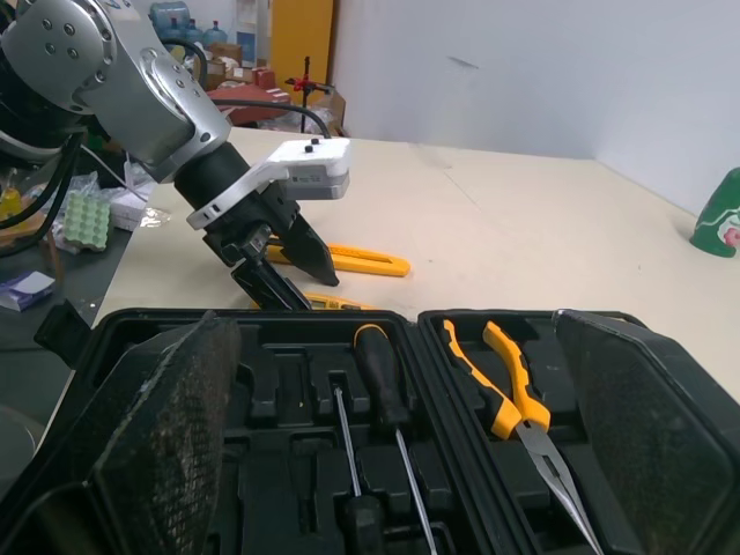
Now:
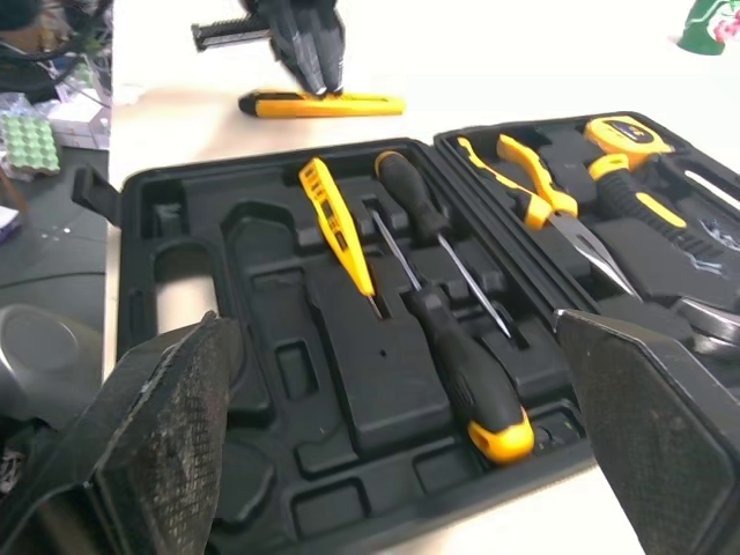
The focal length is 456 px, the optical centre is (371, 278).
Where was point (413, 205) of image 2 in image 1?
[378, 390]
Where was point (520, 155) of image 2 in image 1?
[504, 347]
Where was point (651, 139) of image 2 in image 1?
hidden
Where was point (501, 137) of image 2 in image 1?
[488, 323]
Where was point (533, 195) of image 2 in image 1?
[505, 399]
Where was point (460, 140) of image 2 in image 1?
[445, 322]
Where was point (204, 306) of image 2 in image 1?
hidden
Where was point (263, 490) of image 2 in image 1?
out of view
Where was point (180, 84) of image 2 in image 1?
hidden
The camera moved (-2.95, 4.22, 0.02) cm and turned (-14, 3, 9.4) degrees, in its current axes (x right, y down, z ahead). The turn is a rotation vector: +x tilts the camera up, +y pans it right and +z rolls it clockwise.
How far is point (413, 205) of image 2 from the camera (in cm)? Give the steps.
Same point in image 1: (378, 390)
Lens distortion: small
With the camera's turn undone = (378, 390) rotated by (14, -3, -9.4) degrees = (363, 276)
Disparity in y = 276 - 205 = 71 px
Pixels from centre = 276 - 278 = -2 px
Depth = (focal length * move down - pixels from centre * move ahead) / disparity = (456 * 4.22 - (-2) * 0.02) / 71 = (1924.32 - (-0.04)) / 71 = 1924.36 / 71 = 27.1 cm
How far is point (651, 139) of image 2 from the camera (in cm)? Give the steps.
Same point in image 1: hidden, so can't triangulate
Estimated depth ~ 32.4 cm
